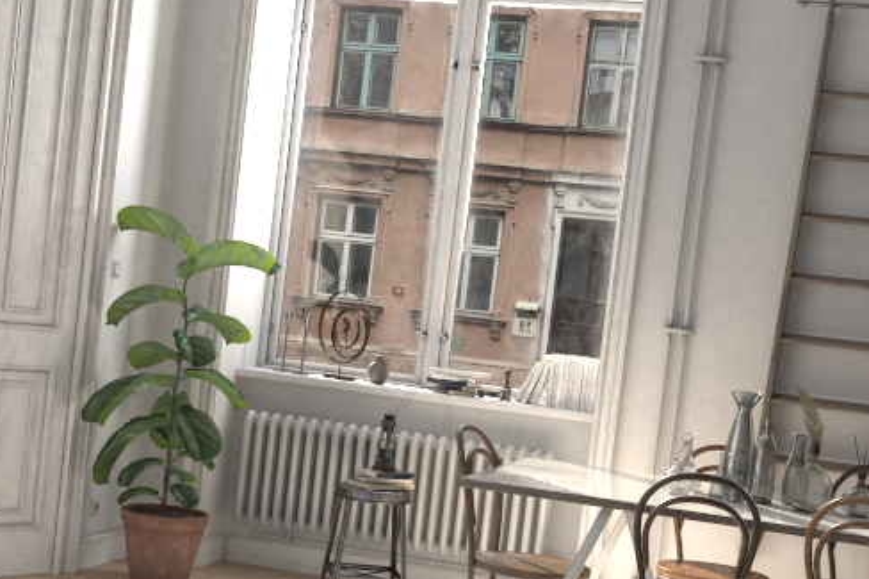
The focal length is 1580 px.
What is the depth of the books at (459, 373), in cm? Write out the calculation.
Opposite edges: (427, 371), (491, 377)
Actual size ≈ 30.2 cm
Apparent size = √((491 − 427)² + (377 − 371)²) = 64 px
Distance = focal length × actual size ÷ apparent size = 1580 × 30.2 ÷ 64 = 745.6 cm
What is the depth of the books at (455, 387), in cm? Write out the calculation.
Opposite edges: (427, 385), (479, 390)
Actual size ≈ 24.5 cm
Apparent size = √((479 − 427)² + (390 − 385)²) = 52 px
Distance = focal length × actual size ÷ apparent size = 1580 × 24.5 ÷ 52 = 744.4 cm
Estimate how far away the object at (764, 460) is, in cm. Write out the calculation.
Opposite edges: (769, 418), (759, 503)
Actual size ≈ 30.6 cm
Apparent size = √((769 − 759)² + (503 − 418)²) = 86 px
Distance = focal length × actual size ÷ apparent size = 1580 × 30.6 ÷ 86 = 562.2 cm
